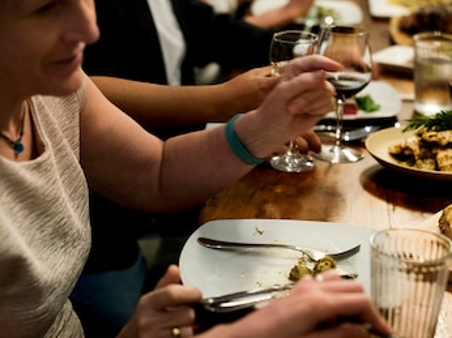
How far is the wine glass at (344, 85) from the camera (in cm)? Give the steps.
Endpoints: (348, 26), (341, 163)
True span ≈ 28.9 cm
Span in the image = √((348 - 341)² + (163 - 26)²) = 137 px
Focal length ≈ 800 px
Depth = focal length × true span / span in the image = 800 × 28.9 / 137 = 168.8 cm
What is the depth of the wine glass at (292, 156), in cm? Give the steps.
Endpoints: (294, 30), (294, 172)
True span ≈ 30.1 cm
Span in the image = 172 - 30 = 142 px
Depth = focal length × true span / span in the image = 800 × 30.1 / 142 = 169.6 cm
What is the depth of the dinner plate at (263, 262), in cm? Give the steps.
Endpoints: (180, 257), (369, 257)
True span ≈ 31.6 cm
Span in the image = 369 - 180 = 189 px
Depth = focal length × true span / span in the image = 800 × 31.6 / 189 = 133.8 cm
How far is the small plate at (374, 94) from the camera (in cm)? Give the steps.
Endpoints: (327, 113), (401, 109)
True span ≈ 19.3 cm
Span in the image = √((401 - 327)² + (113 - 109)²) = 74 px
Depth = focal length × true span / span in the image = 800 × 19.3 / 74 = 208.6 cm
